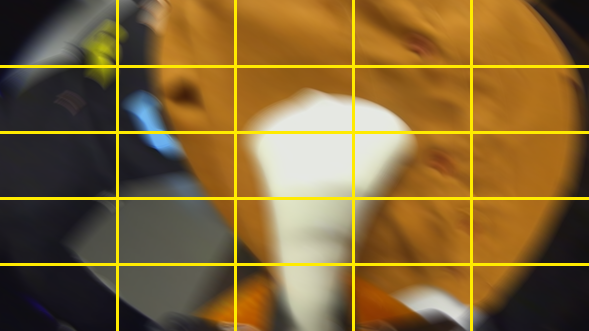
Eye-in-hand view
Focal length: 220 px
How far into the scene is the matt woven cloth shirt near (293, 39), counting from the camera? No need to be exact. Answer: The camera sees the matt woven cloth shirt near (293, 39) at a depth of 13cm.
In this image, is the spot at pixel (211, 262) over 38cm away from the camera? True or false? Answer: false
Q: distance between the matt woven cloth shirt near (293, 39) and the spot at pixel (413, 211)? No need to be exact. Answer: The distance from the matt woven cloth shirt near (293, 39) to the spot at pixel (413, 211) is 18cm.
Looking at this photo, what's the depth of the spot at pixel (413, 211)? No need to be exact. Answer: From the look of it, the spot at pixel (413, 211) is 15cm from the camera.
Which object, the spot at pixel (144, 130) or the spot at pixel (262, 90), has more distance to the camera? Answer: Checking the spot at pixel (144, 130) against the spot at pixel (262, 90), the farther from the camera turns out to be the spot at pixel (144, 130).
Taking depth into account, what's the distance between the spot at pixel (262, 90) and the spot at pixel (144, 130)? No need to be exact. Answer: Taking depth into account, the spot at pixel (262, 90) and the spot at pixel (144, 130) are 90cm apart.
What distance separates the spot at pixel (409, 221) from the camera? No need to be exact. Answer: The range from the camera to the spot at pixel (409, 221) is 16cm.
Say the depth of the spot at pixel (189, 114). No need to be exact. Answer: The distance between the lens and the spot at pixel (189, 114) is 17cm.
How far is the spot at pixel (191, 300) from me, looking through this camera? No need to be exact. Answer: The spot at pixel (191, 300) has a depth from the camera of 14cm.
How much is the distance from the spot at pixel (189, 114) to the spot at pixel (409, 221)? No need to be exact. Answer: The spot at pixel (189, 114) and the spot at pixel (409, 221) sit about 22cm from each other.
